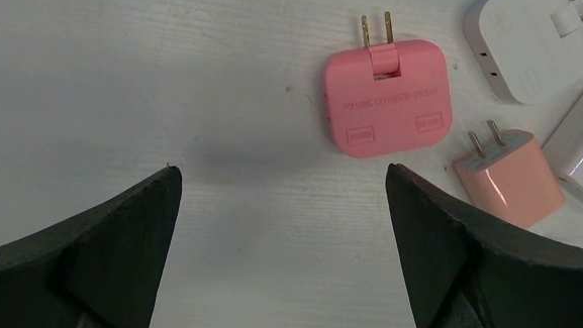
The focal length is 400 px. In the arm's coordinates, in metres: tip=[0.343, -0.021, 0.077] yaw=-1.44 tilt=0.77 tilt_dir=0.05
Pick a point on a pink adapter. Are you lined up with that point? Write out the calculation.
Pink adapter: pixel (386, 90)
Going straight down, the gripper lands at: (279, 142)
Error right in the image ~ 0.053 m
Error up in the image ~ 0.028 m
Image right, in the arm's axes = (cos(yaw), sin(yaw)) = (cos(-1.44), sin(-1.44)) = (0.130, -0.991)
Image up, in the arm's axes = (-sin(yaw), cos(yaw)) = (0.991, 0.130)
Move = error right * image right + error up * image up = 0.053 * (0.130, -0.991) + 0.028 * (0.991, 0.130) = (0.035, -0.049) m
New position = tip + move = (0.343, -0.021) + (0.035, -0.049) = (0.378, -0.070) m
Length of the move = sqrt(0.035**2 + (-0.049)**2) = 0.060 m
Lined up (within 0.02 m)? 0.060 >= 0.02, so no
